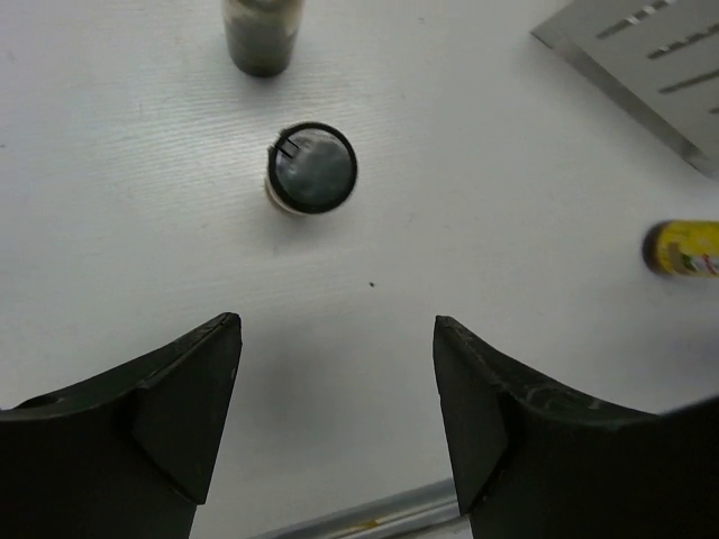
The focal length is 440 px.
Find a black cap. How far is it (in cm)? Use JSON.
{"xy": [312, 160], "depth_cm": 19.5}
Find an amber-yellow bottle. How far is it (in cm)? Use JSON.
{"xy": [680, 247], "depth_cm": 32.9}
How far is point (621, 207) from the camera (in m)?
0.352
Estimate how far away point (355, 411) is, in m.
0.324
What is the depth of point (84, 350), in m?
0.282
